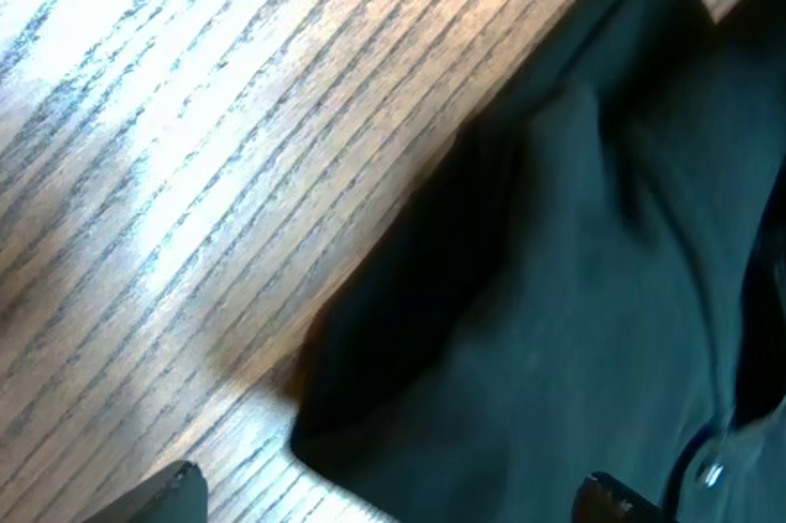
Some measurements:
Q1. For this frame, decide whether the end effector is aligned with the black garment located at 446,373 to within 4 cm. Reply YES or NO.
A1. YES

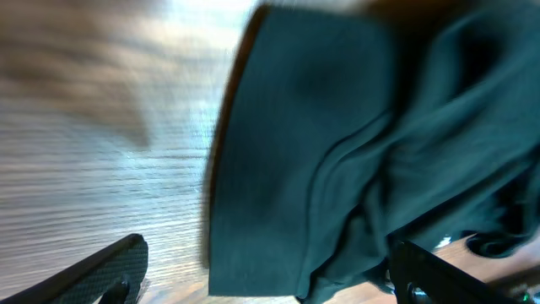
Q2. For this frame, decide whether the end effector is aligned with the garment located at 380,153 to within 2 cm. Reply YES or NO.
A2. NO

